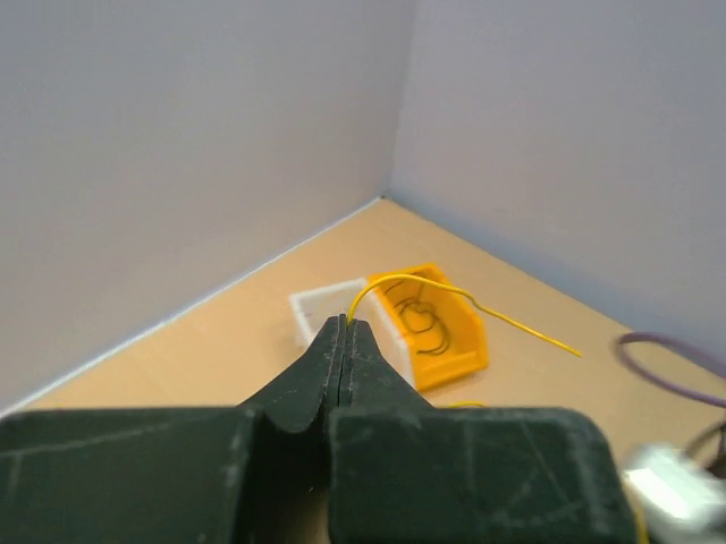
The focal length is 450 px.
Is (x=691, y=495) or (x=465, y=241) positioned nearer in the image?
(x=691, y=495)

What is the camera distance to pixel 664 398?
0.66 meters

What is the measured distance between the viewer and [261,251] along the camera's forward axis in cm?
76.7

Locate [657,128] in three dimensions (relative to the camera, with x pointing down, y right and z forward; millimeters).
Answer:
(-212, 411, 620)

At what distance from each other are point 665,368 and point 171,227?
775 millimetres

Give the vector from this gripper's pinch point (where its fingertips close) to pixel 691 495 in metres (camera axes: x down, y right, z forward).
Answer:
(0.087, 0.161, 0.059)

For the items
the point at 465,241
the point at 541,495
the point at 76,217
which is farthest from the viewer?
the point at 465,241

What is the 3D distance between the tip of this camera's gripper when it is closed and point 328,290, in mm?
495

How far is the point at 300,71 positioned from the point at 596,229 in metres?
0.54

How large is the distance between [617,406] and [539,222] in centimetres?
33.6

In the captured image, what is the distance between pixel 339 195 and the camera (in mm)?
861

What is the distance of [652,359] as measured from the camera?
0.71 meters

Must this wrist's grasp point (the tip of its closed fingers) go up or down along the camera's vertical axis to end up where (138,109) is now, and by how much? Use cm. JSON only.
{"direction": "up", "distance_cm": 20.3}

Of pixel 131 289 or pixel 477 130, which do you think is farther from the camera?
pixel 477 130

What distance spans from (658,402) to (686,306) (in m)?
0.17

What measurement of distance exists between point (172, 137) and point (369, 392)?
541 mm

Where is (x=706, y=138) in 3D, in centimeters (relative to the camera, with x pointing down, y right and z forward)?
(-18.8, 45.7, 59.0)

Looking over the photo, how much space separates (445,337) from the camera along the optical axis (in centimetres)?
69.2

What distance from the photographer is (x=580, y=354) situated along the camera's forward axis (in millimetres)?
700

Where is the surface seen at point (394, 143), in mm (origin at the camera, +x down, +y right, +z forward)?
(-277, 58, 910)

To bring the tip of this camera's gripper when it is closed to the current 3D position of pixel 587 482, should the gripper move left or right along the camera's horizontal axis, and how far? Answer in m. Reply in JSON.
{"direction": "right", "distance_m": 0.021}

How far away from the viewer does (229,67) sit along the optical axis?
0.54 metres

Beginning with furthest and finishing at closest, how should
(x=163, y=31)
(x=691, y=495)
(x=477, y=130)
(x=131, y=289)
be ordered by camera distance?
(x=477, y=130) > (x=131, y=289) > (x=163, y=31) > (x=691, y=495)

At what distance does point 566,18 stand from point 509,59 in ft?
0.32

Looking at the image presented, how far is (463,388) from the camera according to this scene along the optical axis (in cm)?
62.9

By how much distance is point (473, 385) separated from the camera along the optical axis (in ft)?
2.08

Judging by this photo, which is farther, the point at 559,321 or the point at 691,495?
the point at 559,321
